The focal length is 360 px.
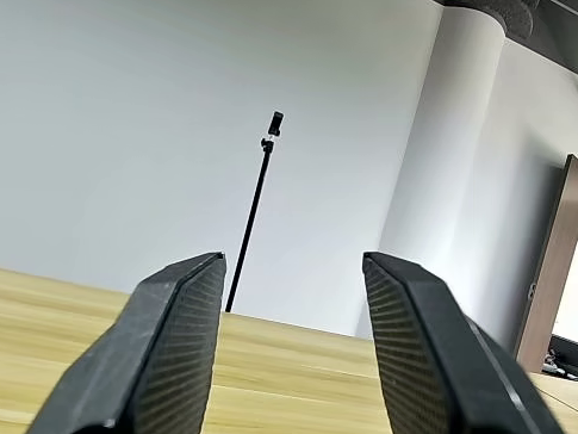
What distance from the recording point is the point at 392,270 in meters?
0.078

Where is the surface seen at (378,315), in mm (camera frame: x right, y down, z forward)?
(21, 24, 85)

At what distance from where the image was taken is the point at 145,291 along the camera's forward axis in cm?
7.1

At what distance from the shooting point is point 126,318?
0.211 feet

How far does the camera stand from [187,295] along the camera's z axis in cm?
7.2

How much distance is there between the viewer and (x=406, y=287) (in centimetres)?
6.9

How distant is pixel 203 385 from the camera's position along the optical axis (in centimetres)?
7.7

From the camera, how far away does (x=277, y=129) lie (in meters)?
1.069

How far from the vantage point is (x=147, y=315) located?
0.213 ft

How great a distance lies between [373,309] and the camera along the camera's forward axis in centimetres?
8.9
